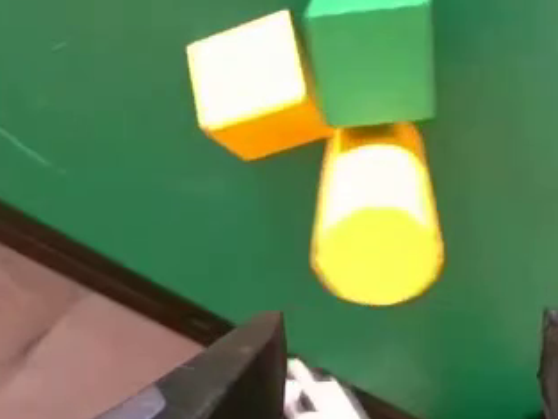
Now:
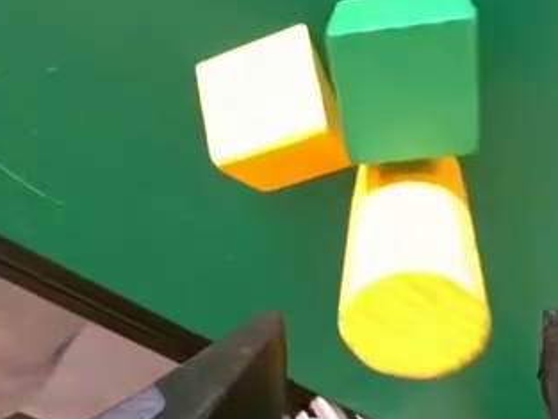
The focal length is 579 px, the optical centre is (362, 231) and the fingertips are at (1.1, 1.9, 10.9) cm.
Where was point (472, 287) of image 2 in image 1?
[428, 220]
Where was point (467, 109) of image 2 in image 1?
[425, 80]
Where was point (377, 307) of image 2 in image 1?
[346, 240]
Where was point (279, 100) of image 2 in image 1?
[263, 73]
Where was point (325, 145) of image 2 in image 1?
[303, 113]
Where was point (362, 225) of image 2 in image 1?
[336, 179]
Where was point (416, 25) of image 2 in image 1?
[381, 9]
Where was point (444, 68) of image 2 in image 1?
[405, 45]
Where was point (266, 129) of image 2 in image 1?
[251, 99]
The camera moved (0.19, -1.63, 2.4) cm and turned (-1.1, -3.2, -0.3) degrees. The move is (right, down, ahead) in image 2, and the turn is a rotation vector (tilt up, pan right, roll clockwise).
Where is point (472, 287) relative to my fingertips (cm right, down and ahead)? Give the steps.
Match in image 1: (428, 220)
Lens distortion: small
Without the rotation = (428, 220) rotated by (1.1, 3.2, 0.3) degrees = (461, 209)
Disparity in y = 209 - 287 = -78 px
Pixels from centre = 209 - 231 = -22 px
Depth = (focal length · move down - pixels from centre · move ahead) / disparity = (579 · (-1.63) - (-22) · 2.4) / (-78) = (-943.77 - (-52.8)) / (-78) = -890.97 / (-78) = 11.4 cm
Right of the camera = (x - centre x) · depth / focal length = (472 - 362) · 11.4 / 579 = 2.2 cm
Down from the camera = (y - centre y) · depth / focal length = (287 - 231) · 11.4 / 579 = 1.1 cm
Offset = (right, down, depth) - fingertips = (2.2, 1.1, 11.4) - (1.1, 1.9, 10.9) = (1.1, -0.8, 0.5) cm
Between the fingers? maybe
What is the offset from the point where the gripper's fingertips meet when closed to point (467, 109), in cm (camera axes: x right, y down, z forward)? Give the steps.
Match in image 1: (425, 80)
Lens distortion: small
Without the rotation = (425, 80) rotated by (1.1, 3.2, 0.3) degrees = (459, 67)
Disparity in y = 67 - 109 = -42 px
Pixels from centre = 67 - 231 = -164 px
Depth = (focal length · move down - pixels from centre · move ahead) / disparity = (579 · (-1.63) - (-164) · 2.4) / (-42) = (-943.77 - (-393.6)) / (-42) = -550.17 / (-42) = 13.1 cm
Right of the camera = (x - centre x) · depth / focal length = (467 - 362) · 13.1 / 579 = 2.4 cm
Down from the camera = (y - centre y) · depth / focal length = (109 - 231) · 13.1 / 579 = -2.8 cm
Offset = (right, down, depth) - fingertips = (2.4, -2.8, 13.1) - (1.1, 1.9, 10.9) = (1.3, -4.7, 2.2) cm
Between the fingers? no
